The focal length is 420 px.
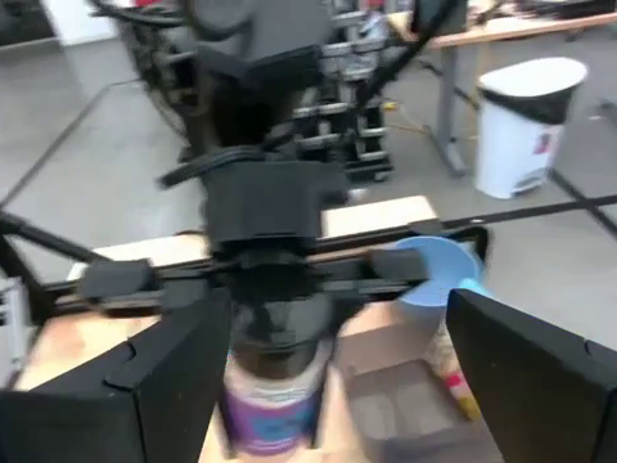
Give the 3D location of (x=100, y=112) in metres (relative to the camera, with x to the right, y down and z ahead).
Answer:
(-1.894, -1.082, 3.711)

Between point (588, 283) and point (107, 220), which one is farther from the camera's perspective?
point (107, 220)

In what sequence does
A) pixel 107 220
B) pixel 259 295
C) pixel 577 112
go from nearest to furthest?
pixel 259 295 < pixel 107 220 < pixel 577 112

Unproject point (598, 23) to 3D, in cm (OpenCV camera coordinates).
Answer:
(136.1, -97.6, 197.6)

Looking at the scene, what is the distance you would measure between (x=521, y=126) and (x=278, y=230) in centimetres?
211.2

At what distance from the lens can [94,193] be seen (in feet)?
8.419

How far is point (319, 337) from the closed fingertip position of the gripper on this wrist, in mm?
54

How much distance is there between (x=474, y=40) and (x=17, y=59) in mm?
5736

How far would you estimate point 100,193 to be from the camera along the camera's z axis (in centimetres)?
255.9

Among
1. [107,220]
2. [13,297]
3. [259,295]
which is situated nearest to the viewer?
[259,295]

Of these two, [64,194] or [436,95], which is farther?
[436,95]

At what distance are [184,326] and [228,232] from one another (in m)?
0.096

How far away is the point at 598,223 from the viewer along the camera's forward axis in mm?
2006

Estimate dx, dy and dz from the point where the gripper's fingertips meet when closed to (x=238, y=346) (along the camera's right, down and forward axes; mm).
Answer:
(-34, 25, 48)

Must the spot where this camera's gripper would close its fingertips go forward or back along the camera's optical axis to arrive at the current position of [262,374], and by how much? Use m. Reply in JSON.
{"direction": "forward", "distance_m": 0.052}

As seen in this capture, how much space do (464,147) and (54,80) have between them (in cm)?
456.2

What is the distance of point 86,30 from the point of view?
4734 mm

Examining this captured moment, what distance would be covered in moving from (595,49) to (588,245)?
8.879 feet

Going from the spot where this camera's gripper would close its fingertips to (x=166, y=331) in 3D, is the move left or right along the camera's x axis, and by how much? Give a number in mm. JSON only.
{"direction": "left", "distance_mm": 35}

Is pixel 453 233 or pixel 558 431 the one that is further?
pixel 453 233

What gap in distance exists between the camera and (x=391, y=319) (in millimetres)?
568

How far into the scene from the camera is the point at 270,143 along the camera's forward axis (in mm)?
222

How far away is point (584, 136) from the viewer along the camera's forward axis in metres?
2.641

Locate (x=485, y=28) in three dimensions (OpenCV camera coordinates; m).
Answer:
(0.857, -0.984, 2.032)

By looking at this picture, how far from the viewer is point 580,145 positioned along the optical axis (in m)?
2.570

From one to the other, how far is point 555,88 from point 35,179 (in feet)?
10.363

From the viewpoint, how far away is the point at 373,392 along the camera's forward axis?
555 mm
